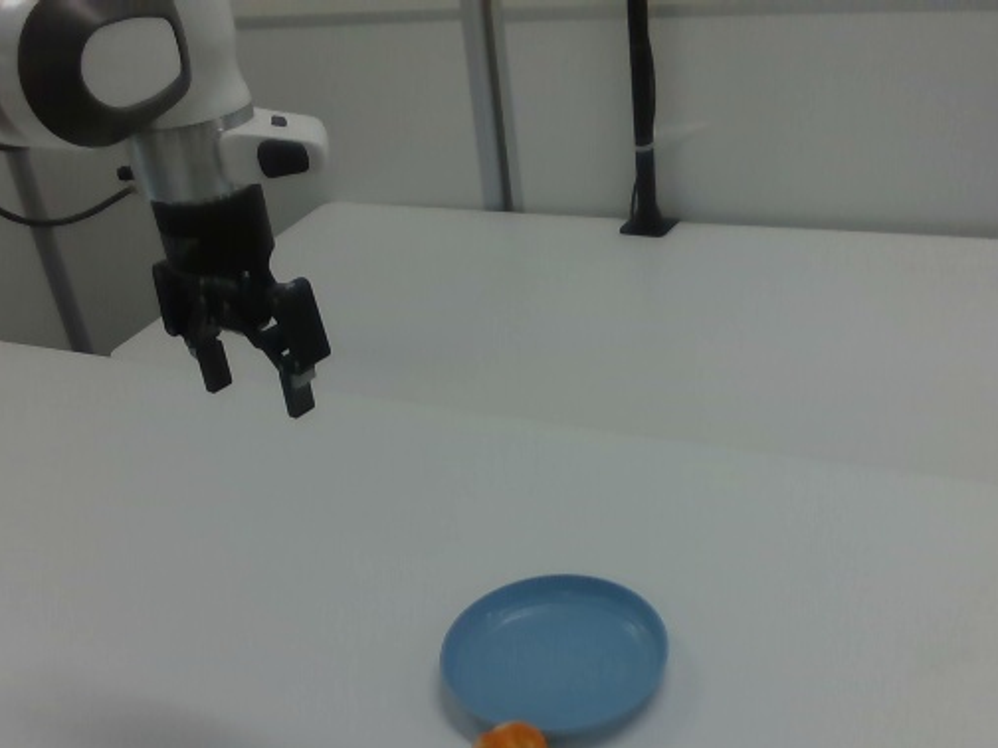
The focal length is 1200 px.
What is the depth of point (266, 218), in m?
0.831
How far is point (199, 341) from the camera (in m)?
0.899
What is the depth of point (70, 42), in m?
0.658
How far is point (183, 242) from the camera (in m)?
0.807
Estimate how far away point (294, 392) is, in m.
0.864
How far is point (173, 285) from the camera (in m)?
0.887
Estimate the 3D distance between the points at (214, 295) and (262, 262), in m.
0.052
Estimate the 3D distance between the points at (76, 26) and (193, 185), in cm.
13.7
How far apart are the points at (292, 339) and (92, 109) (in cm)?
20.7
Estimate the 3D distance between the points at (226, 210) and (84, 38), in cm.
15.9
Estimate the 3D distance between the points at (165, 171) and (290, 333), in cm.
13.2
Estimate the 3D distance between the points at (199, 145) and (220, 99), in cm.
3.2
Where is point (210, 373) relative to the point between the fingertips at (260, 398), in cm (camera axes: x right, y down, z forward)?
-4.0, -2.1, 1.3
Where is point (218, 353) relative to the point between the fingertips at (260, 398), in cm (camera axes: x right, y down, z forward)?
-3.4, -3.6, 1.5
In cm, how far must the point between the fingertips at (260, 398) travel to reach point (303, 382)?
6.2
